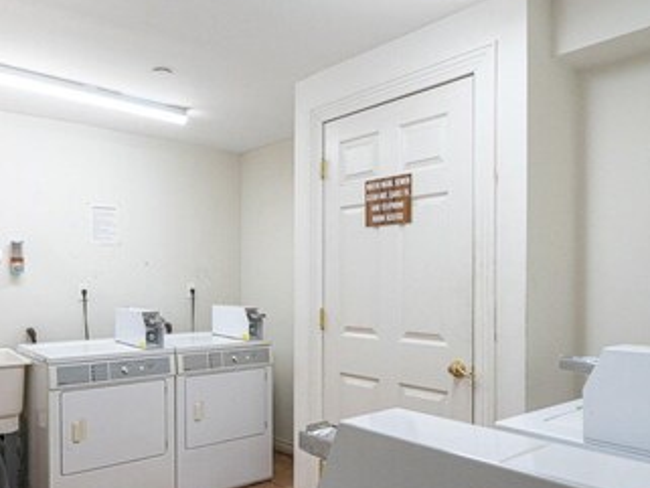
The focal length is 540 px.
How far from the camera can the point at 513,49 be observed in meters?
2.34

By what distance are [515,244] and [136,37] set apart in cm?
200

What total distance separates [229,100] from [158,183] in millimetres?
1191

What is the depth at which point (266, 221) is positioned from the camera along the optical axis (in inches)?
184

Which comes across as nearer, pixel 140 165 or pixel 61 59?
pixel 61 59

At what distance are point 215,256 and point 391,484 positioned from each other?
4.09m

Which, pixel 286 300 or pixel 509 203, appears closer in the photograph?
pixel 509 203

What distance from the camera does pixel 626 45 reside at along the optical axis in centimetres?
237

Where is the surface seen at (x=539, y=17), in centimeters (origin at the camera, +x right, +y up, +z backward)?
(87, 93, -238)

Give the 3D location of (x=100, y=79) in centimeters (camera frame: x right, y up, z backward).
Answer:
(-134, 96, -312)

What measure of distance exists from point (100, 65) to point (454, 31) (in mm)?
1854

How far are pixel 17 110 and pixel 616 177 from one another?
359 centimetres

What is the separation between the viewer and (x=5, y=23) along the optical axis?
2397 mm

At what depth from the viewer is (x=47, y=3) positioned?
88.7 inches

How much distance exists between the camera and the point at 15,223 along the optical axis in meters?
3.56

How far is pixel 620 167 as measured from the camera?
8.12 feet

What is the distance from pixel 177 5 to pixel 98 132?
2.02 metres

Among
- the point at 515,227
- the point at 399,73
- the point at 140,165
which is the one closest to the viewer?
the point at 515,227

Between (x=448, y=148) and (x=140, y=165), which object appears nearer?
(x=448, y=148)

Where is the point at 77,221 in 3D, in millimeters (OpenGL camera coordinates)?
(-1859, 162, -3878)

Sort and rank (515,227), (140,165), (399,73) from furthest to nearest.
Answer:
(140,165) > (399,73) > (515,227)

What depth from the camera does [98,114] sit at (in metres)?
3.69

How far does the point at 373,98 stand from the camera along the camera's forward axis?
9.36 ft
